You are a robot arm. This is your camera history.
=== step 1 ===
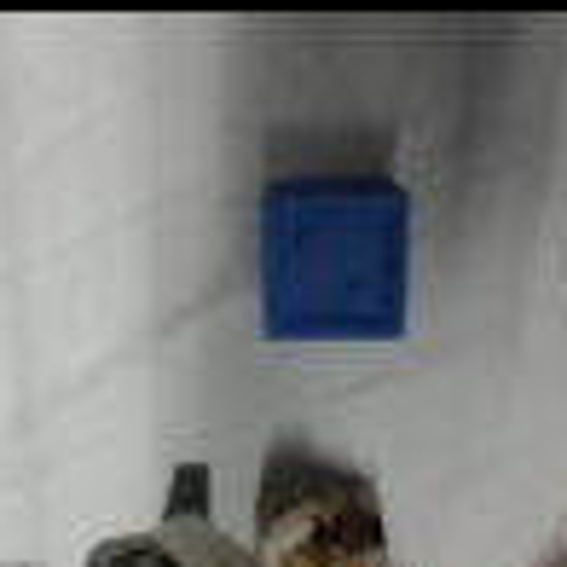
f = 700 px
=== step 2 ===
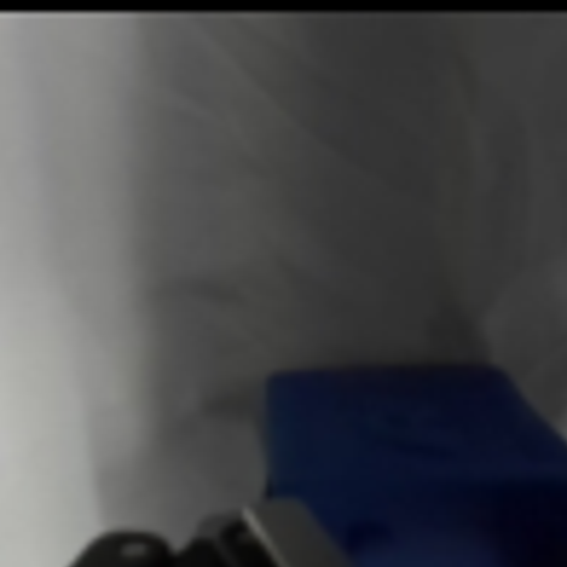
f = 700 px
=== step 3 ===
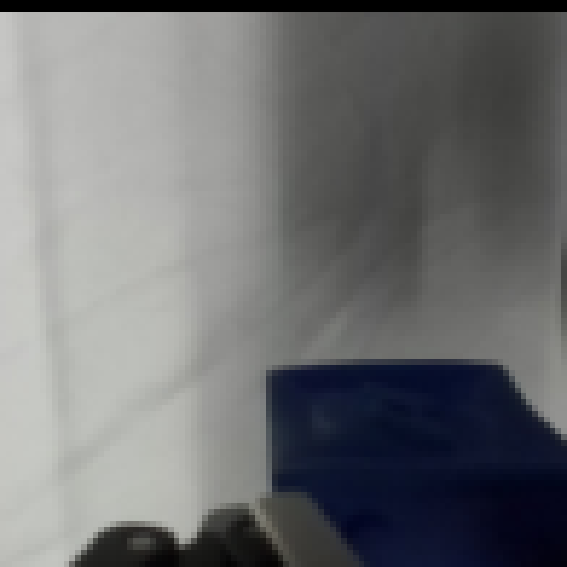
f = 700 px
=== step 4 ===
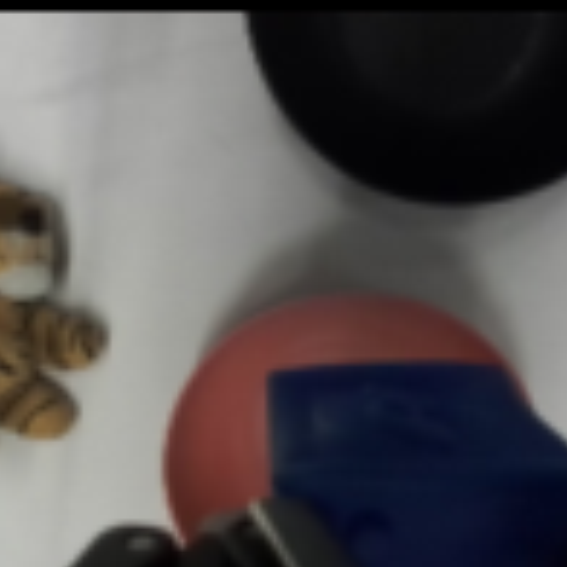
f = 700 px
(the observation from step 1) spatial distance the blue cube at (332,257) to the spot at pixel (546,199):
10.9 cm.
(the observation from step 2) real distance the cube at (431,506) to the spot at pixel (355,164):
7.6 cm.
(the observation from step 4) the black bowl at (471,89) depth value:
35.2 cm.
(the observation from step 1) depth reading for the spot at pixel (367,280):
27.7 cm.
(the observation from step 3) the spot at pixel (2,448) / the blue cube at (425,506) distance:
27.3 cm.
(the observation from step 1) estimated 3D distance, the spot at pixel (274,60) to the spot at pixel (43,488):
23.2 cm.
